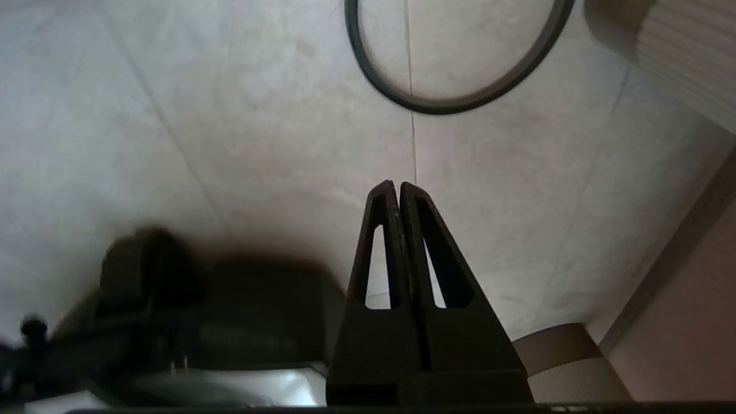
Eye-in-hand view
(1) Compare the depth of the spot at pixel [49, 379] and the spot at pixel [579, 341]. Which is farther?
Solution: the spot at pixel [579, 341]
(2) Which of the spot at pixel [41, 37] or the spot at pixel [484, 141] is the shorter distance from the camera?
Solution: the spot at pixel [41, 37]
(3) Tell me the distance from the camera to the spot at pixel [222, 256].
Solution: 62.1 centimetres
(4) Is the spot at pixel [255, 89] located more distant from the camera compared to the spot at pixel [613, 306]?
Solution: nope
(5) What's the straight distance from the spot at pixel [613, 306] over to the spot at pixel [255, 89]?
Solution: 101.4 centimetres
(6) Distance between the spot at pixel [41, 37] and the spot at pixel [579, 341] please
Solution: 116.9 centimetres
